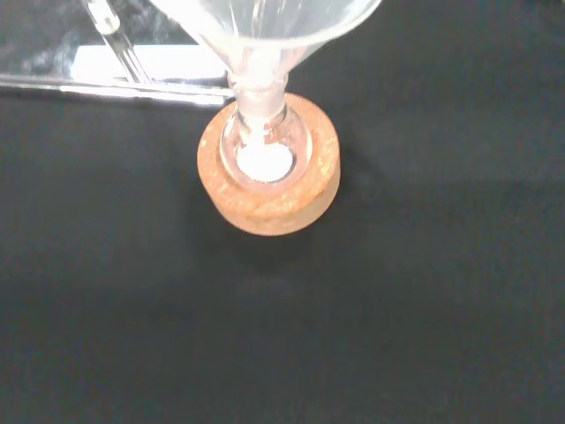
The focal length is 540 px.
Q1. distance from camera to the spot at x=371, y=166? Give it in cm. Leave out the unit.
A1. 32.1

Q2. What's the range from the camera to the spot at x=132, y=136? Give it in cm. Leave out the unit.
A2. 34.5

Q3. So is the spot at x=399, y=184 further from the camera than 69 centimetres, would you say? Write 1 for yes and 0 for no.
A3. 0

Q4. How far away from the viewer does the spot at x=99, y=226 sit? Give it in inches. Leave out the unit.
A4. 12.7

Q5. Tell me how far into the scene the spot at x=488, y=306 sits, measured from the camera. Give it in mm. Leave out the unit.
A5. 282

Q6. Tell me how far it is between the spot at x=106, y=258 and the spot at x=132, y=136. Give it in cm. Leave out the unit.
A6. 8.2

